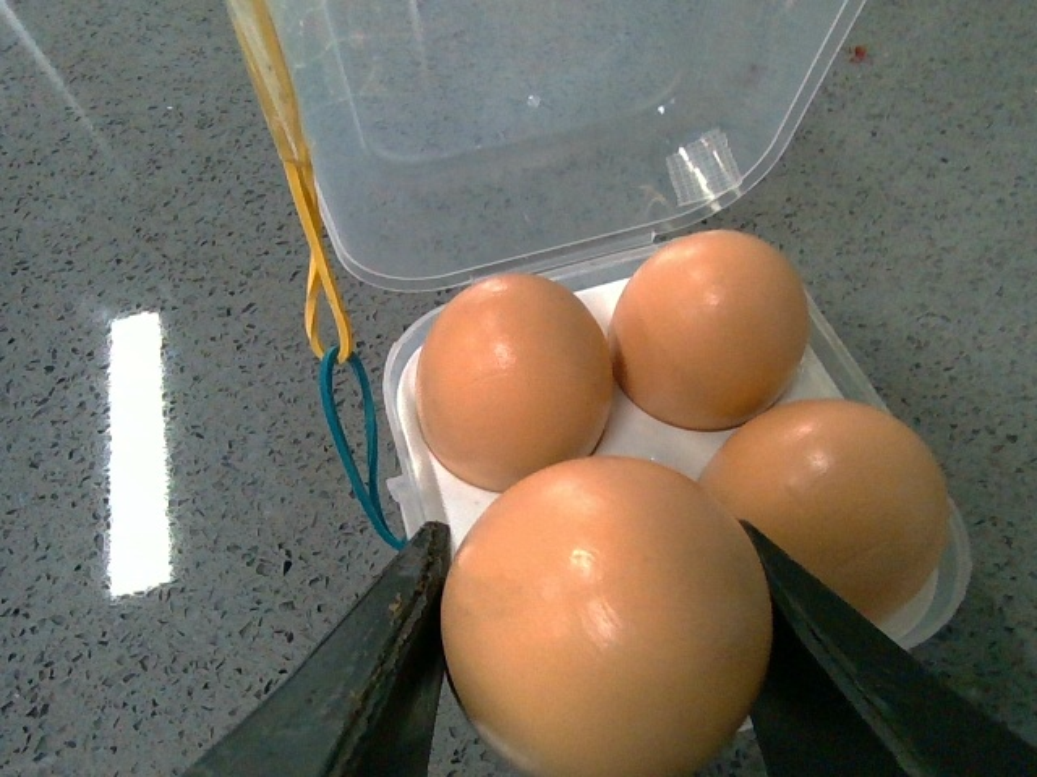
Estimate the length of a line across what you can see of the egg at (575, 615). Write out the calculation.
True size ≈ 3.9 cm
Endpoints: (443, 615), (770, 615)
Size in the image = 770 − 443 = 327 px
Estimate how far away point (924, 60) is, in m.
0.265
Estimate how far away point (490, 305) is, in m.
0.123
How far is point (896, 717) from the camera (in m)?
0.061
